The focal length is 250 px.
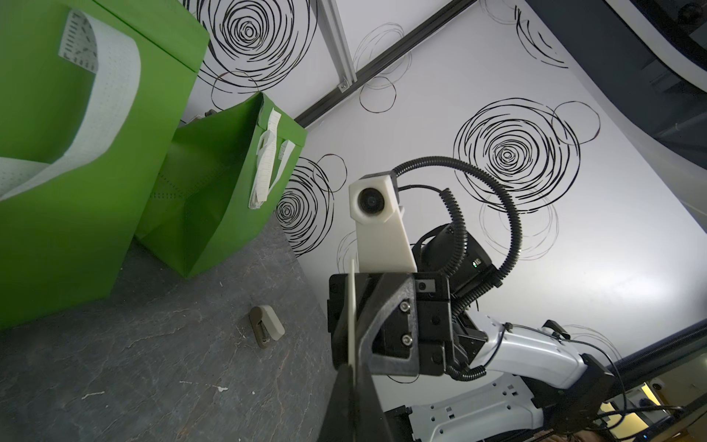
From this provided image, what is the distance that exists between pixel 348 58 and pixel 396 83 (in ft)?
0.631

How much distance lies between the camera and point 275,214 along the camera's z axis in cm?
84.2

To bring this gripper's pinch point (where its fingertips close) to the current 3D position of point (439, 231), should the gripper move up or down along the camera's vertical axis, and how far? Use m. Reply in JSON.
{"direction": "up", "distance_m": 0.042}

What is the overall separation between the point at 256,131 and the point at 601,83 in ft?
2.965

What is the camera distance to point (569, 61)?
0.700m

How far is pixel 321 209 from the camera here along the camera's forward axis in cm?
81.0

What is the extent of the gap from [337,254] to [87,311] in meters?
0.587

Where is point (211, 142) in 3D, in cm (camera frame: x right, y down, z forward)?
(-16.9, -9.2, 30.0)

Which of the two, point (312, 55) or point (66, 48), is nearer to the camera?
point (66, 48)

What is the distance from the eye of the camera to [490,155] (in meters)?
0.720

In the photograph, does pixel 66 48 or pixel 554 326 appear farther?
pixel 554 326

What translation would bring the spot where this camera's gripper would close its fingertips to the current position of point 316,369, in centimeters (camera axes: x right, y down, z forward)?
(-7.3, 24.7, 44.0)

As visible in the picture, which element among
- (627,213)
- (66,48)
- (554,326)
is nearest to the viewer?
(66,48)

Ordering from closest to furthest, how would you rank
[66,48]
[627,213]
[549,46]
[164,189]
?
[66,48] → [164,189] → [627,213] → [549,46]

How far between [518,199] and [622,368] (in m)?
0.447

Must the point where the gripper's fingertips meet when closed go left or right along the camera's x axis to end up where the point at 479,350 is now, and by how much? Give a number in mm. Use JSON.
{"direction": "right", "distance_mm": 151}

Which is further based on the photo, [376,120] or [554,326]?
[376,120]

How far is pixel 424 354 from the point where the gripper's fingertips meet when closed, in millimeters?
108

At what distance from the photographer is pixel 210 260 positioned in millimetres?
341

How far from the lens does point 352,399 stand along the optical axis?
69mm

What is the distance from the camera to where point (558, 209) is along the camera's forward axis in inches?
26.36

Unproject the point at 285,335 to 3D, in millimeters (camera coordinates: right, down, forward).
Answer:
(-131, 213, 502)

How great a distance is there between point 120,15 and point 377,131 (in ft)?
2.332

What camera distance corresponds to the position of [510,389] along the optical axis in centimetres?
39.6

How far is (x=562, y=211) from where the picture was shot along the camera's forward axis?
0.667 metres

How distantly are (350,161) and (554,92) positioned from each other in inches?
24.03

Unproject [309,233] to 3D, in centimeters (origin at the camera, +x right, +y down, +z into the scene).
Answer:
(-13.4, 3.2, 81.0)
